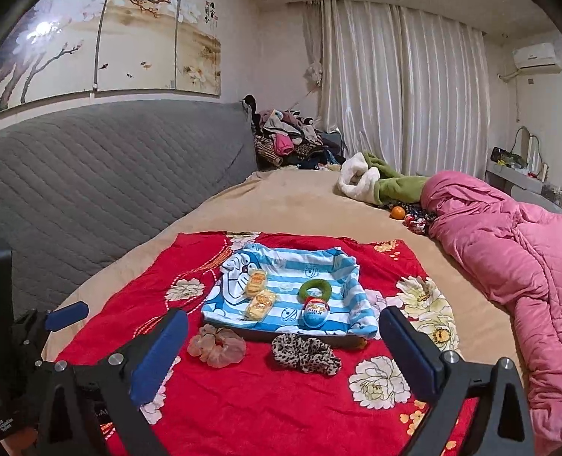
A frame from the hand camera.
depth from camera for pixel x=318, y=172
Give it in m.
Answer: 1.70
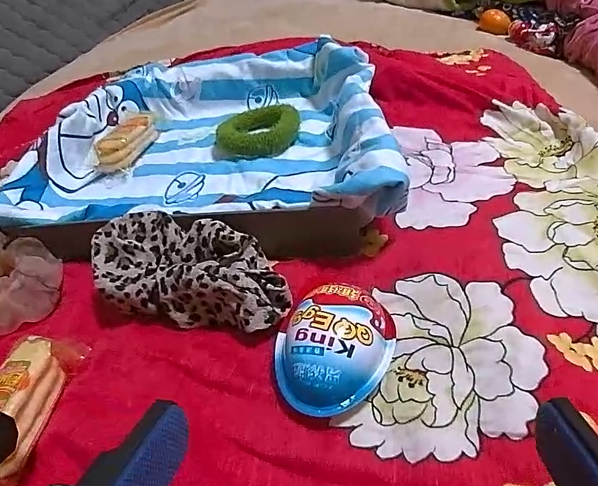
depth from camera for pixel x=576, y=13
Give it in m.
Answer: 0.54
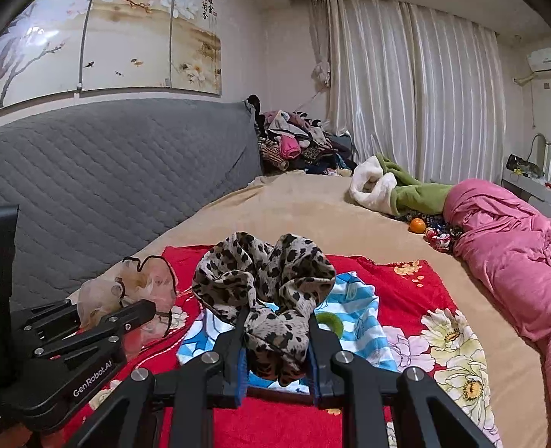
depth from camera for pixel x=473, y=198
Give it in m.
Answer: 0.57
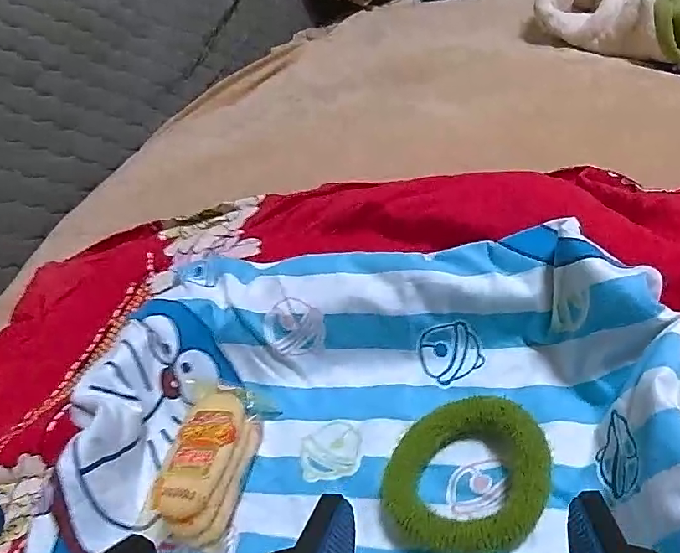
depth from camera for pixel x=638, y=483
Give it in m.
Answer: 0.16
